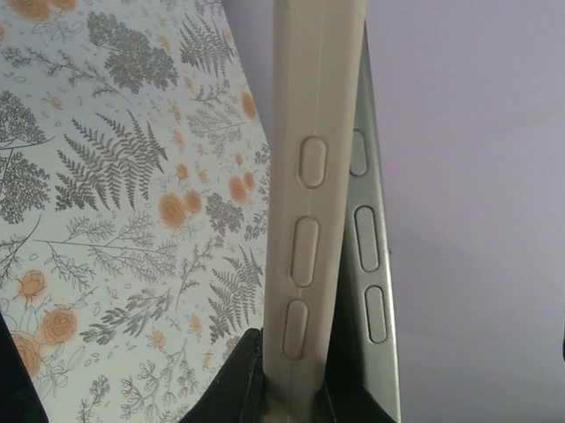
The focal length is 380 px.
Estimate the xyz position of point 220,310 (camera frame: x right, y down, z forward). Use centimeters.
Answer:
(-7.8, 12.4, 47.7)

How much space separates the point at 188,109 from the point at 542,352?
728mm

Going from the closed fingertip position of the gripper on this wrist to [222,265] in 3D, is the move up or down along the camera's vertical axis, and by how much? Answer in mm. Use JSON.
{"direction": "down", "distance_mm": 37}

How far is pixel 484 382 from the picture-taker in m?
0.74

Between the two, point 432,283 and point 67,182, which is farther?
point 432,283

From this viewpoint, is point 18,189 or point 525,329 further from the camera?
point 525,329

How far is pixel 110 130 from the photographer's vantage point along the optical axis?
387 millimetres

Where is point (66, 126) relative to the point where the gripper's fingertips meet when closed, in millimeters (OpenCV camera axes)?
(-198, -112, 249)

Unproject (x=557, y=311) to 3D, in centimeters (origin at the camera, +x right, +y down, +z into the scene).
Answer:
(47.2, 17.2, 65.1)

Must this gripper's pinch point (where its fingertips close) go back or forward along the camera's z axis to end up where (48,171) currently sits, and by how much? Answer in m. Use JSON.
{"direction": "forward", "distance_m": 0.224}

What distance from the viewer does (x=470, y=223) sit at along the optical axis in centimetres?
66.2

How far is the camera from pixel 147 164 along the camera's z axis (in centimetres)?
42.3

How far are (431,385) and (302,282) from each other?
85.3 cm

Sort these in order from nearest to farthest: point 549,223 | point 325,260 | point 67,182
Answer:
point 325,260
point 67,182
point 549,223

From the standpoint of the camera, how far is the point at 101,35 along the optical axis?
403 millimetres

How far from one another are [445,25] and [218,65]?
1.180 feet

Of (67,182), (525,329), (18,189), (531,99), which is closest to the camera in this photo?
(18,189)

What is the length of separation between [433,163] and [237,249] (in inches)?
14.60

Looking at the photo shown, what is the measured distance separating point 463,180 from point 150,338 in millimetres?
544

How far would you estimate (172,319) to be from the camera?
0.41m

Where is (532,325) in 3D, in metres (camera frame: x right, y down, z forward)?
(0.444, 0.203, 0.674)

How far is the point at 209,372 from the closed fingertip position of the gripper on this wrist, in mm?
383

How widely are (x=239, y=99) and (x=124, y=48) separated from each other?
23.7 centimetres

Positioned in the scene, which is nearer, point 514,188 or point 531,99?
point 531,99

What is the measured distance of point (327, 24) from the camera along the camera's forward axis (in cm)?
5.1

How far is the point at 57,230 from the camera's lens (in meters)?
0.32

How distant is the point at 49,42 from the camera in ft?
1.14
